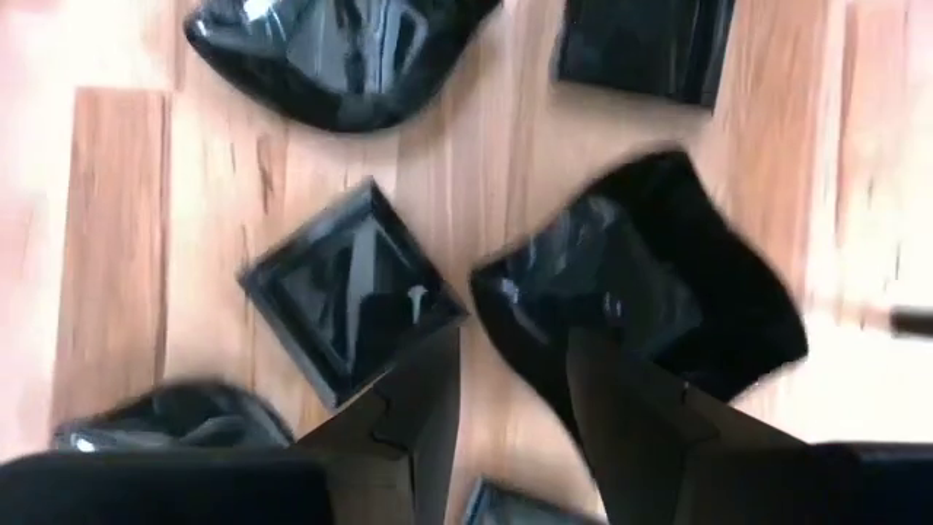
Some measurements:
gripper has to go left to reach the glossy black plate @ x=347, y=290? Yep
how far forward must the claw go to be level with the glossy black plate @ x=347, y=290 2.8 inches
